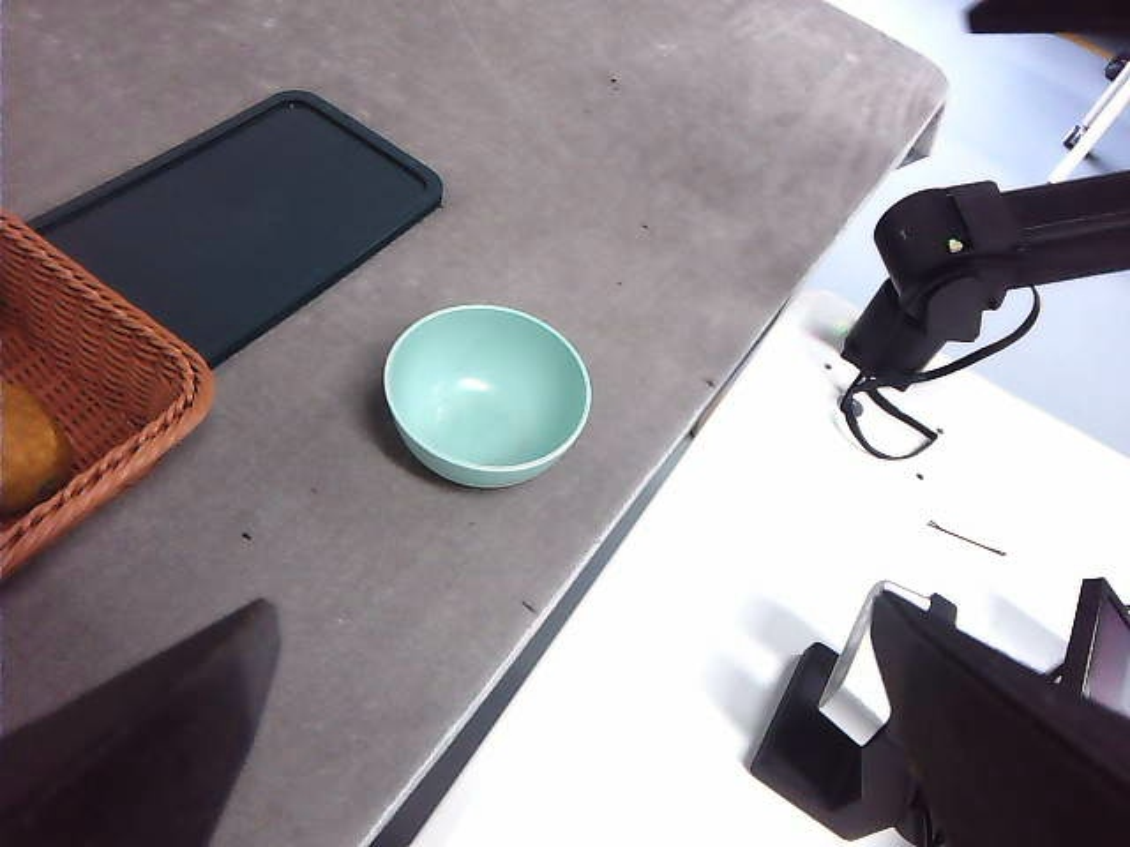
Determine whether the bowl at pixel (488, 392) is wider than 60 millimeters. Reply YES or NO.
YES
Who is nearer to the camera, the dark tray at pixel (233, 228) or the wicker basket at pixel (128, 389)?
That would be the wicker basket.
